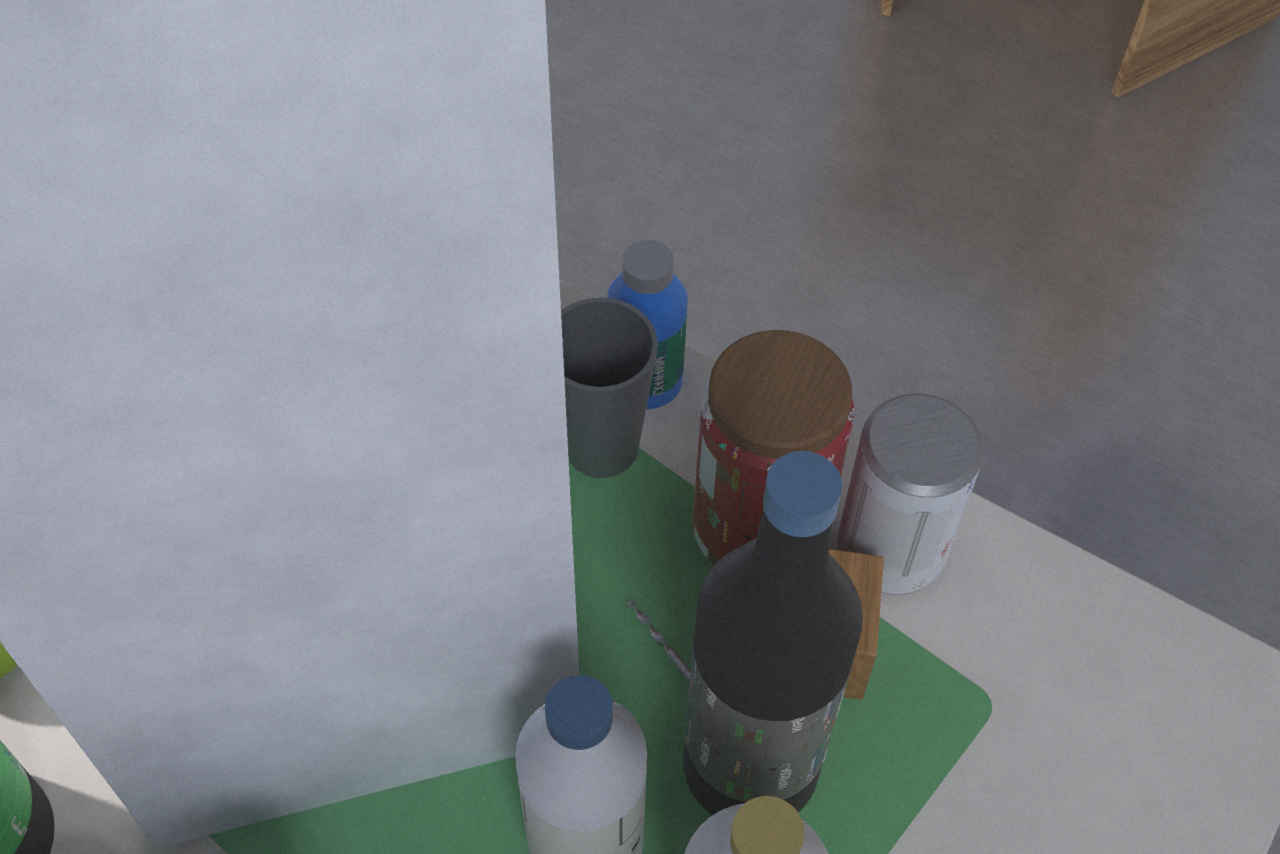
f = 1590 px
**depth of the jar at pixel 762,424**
About 0.823 metres

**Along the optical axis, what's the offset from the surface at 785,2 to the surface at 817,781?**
About -1.706 metres

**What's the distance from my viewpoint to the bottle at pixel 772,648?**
About 0.693 metres

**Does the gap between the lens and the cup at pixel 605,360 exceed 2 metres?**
No

